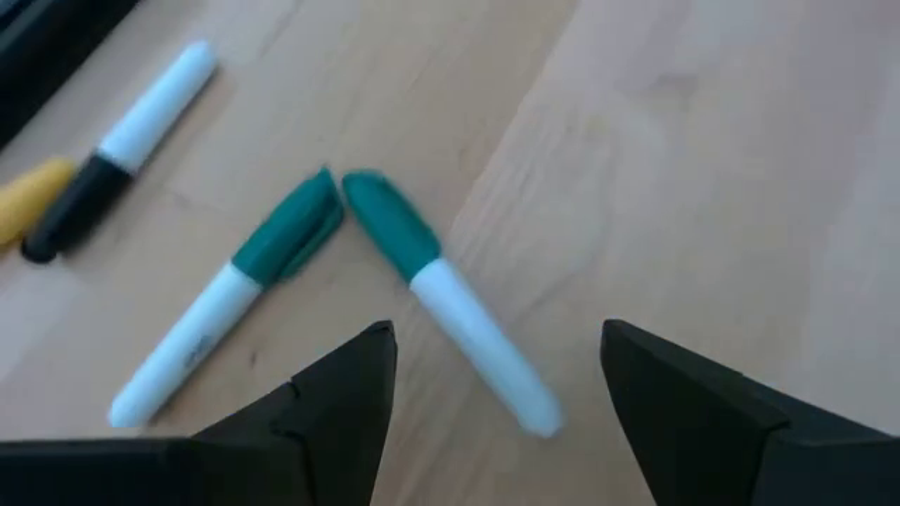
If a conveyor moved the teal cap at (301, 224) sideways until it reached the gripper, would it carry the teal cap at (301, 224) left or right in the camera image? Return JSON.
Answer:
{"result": "right"}
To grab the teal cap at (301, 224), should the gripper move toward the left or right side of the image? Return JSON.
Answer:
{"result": "left"}
